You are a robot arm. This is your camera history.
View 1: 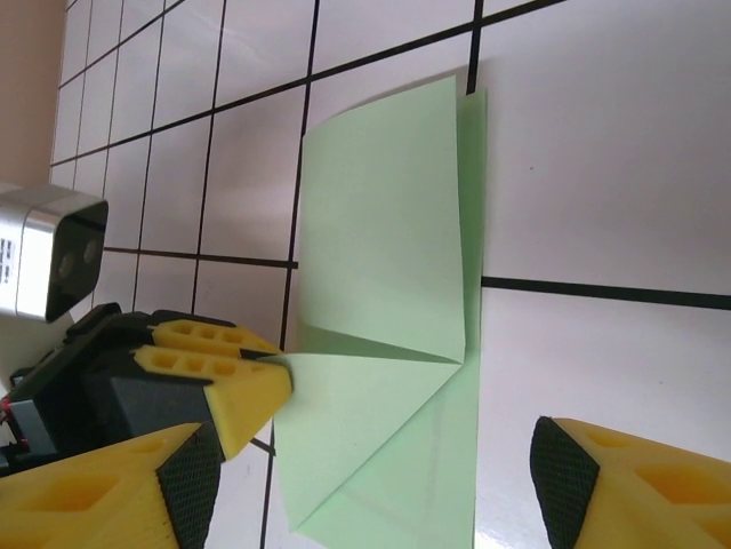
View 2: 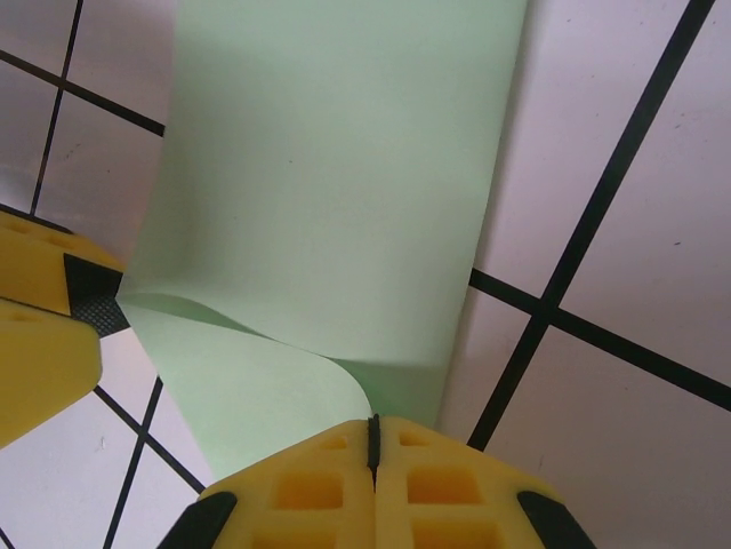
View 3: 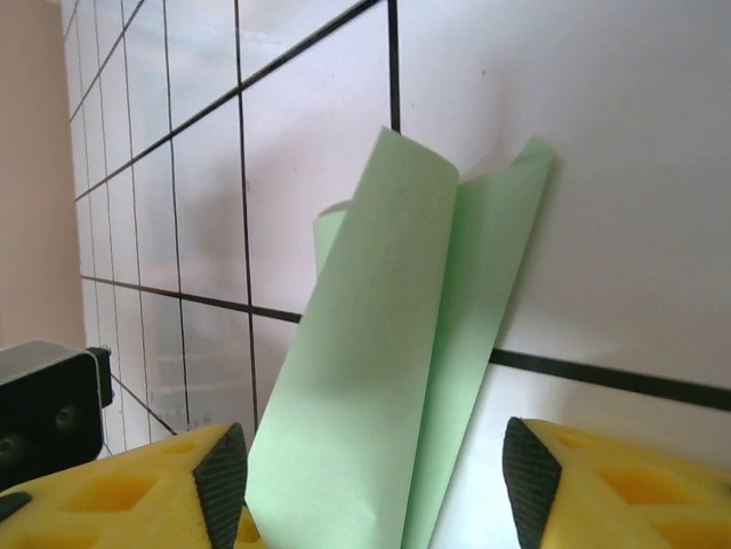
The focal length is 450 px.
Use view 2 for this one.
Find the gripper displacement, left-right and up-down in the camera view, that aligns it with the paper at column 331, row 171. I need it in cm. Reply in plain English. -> Roughly 1.1 centimeters to the left and 4.4 centimeters up.
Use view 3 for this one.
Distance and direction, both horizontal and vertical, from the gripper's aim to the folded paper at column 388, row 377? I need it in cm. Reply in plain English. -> Move 0.3 centimeters to the right and 0.5 centimeters up.
